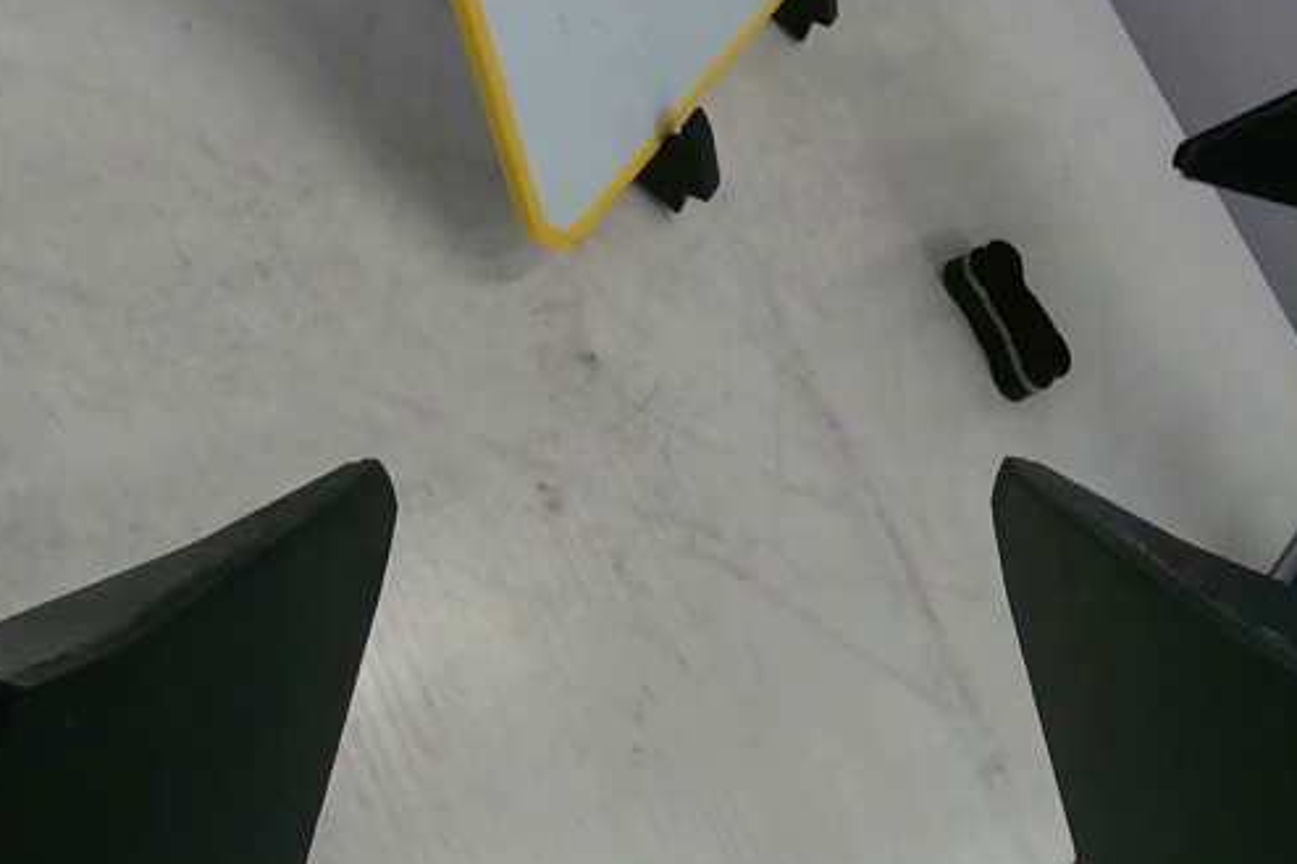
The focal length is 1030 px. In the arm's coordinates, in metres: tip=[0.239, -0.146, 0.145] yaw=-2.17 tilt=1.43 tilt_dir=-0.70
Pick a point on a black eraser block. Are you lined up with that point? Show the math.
Black eraser block: at (1014, 329)
Spot straight below the gripper: (356, 667)
Offset right in the image ~ 0.262 m
Offset up in the image ~ 0.182 m
Image right, in the arm's axes = (cos(yaw), sin(yaw)) = (cos(-2.17), sin(-2.17)) = (-0.564, -0.826)
Image up, in the arm's axes = (-sin(yaw), cos(yaw)) = (0.826, -0.564)
Move = offset right * image right + offset up * image up = 0.262 * (-0.564, -0.826) + 0.182 * (0.826, -0.564) = (0.003, -0.319) m
Target = tip + move = (0.239, -0.146) + (0.003, -0.319) = (0.242, -0.465) m
Length of the move = sqrt(0.003**2 + (-0.319)**2) = 0.319 m
Lined up (within 0.02 m)? 0.319 >= 0.02, so no
